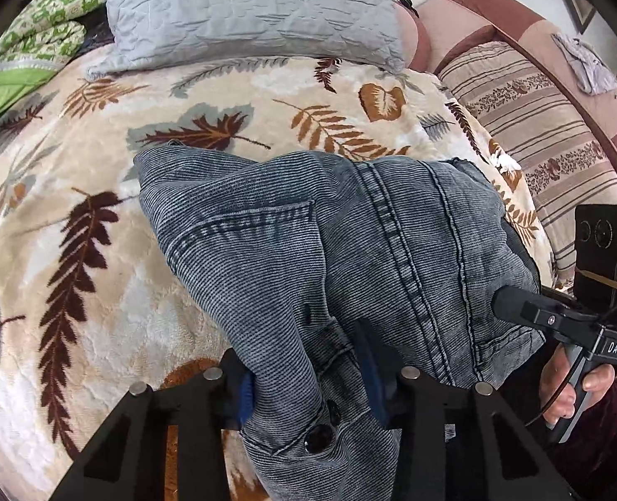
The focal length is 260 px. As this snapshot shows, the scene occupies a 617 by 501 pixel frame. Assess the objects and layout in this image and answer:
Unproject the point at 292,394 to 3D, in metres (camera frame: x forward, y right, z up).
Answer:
(0.087, -0.006, -0.055)

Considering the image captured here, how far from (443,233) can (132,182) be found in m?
0.24

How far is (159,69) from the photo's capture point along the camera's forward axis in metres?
0.28

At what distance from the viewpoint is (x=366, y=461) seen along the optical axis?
0.09 metres

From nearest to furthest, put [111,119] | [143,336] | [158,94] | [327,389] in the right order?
[327,389] < [143,336] < [111,119] < [158,94]

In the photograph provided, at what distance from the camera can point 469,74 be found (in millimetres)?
523

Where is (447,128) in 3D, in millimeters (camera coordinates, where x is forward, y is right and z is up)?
(434, 292, 261)

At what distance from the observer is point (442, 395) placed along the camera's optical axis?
63 millimetres

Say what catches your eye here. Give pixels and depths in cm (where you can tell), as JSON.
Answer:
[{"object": "grey pillow", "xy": [250, 16]}, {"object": "button", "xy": [319, 435], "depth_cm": 8.7}, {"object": "leaf-patterned blanket", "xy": [81, 223]}]

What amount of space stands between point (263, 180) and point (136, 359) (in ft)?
0.44

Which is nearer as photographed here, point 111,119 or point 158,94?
point 111,119

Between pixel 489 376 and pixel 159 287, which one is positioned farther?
pixel 159 287

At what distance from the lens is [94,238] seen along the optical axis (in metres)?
0.15

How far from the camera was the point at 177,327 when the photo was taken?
0.14 meters

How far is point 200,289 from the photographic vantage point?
0.304ft

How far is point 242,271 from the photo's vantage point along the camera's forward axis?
97 mm

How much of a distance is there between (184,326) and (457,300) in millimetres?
165

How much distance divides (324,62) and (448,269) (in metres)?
0.47
